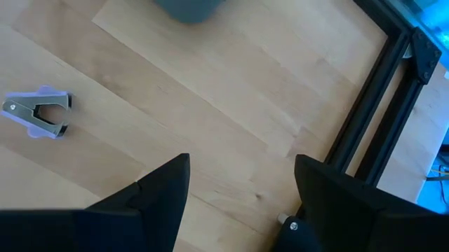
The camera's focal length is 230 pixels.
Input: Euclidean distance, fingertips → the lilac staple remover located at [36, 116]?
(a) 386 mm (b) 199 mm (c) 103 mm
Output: b
